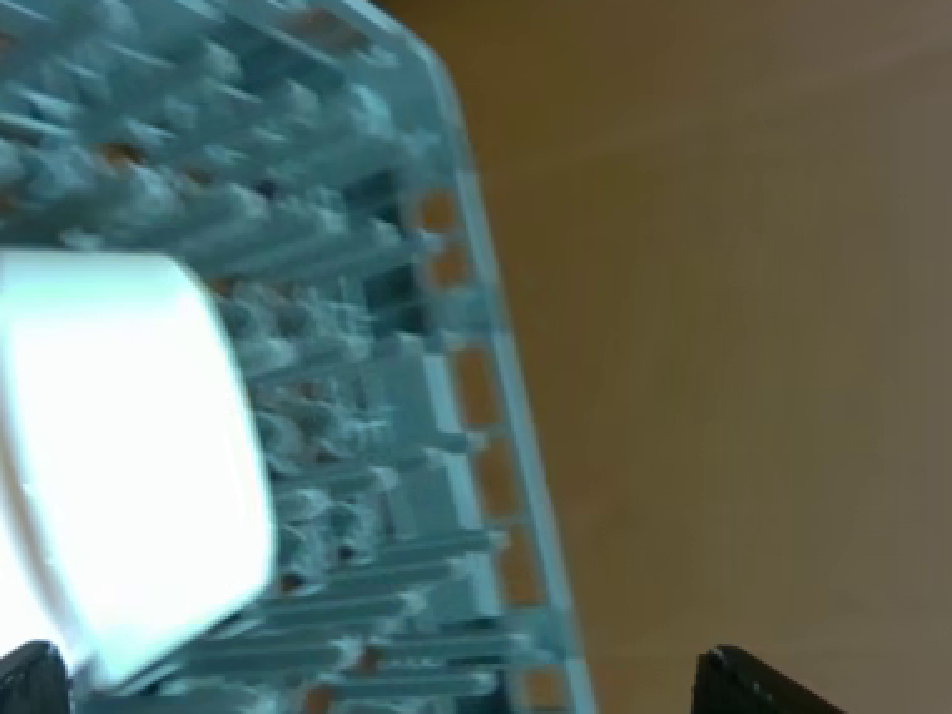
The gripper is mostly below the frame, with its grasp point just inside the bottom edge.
Tell me the sideways offset of the grey dish rack at 216,126 relative to the end effector. [metres] Digits only. Use signs: + is left. Answer: +0.077
Where is the grey dish rack at 216,126 vertically relative to where my hand is pointing, in the wrist camera image? [metres] Digits only. Use signs: + is up. Answer: +0.027
How far is the grey dish rack at 216,126 in front of your fingers, counting only the direction they point? [metres] Digits only. Answer: 0.316
